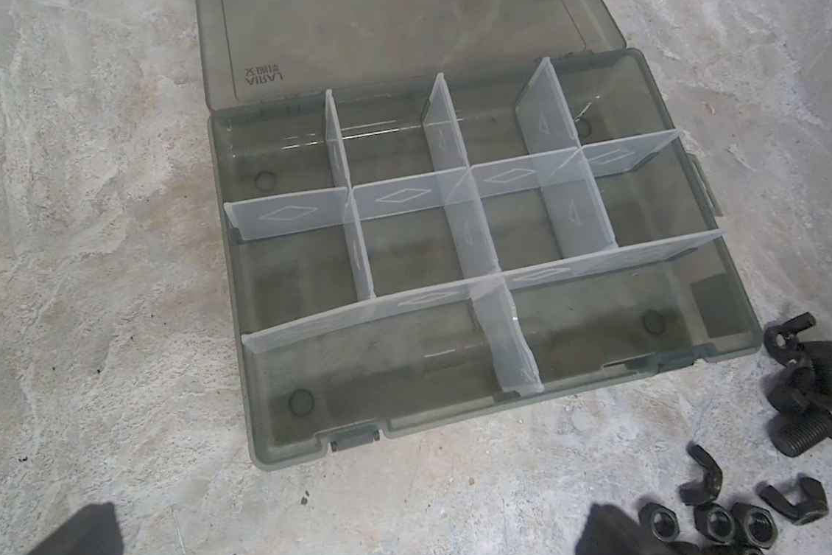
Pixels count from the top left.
**Question:** the depth at the translucent divider at pixel [612, 156]? I need it in meters. A rough figure will do.
**Answer:** 0.33

**Question:** what's the side-to-side gap from the fingers to the translucent divider at pixel [612, 156]
I need it in meters. A rough figure will do. Count left as positive.
**Answer:** -0.17

